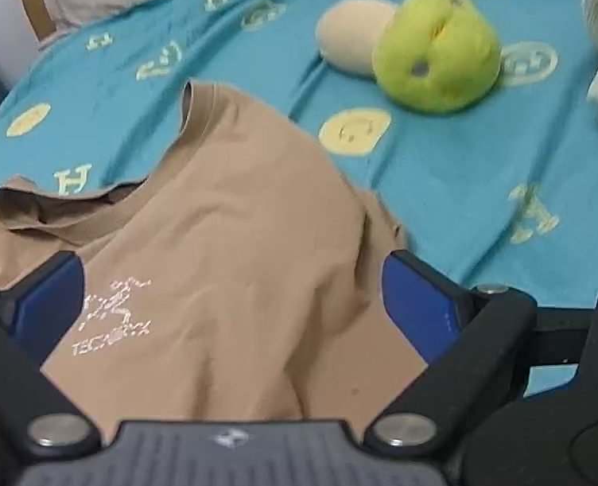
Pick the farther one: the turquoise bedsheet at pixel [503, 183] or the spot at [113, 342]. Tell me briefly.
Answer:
The turquoise bedsheet at pixel [503, 183] sits farther back.
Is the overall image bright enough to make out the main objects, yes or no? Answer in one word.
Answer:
Yes
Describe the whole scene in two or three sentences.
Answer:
A tan T-shirt with a small white print lies on a turquoise sheet decorated with pale yellow smiley faces and letters. A plush toy in green and beige rests behind the shirt. The black gripper with blue pads on its fingers is visible along the bottom of the view.
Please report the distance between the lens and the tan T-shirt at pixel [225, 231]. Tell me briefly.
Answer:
It's 41.8cm away.
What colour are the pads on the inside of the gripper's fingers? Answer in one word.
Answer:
Blue
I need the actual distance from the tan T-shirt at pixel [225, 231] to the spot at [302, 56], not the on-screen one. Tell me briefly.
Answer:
31.5cm or so.
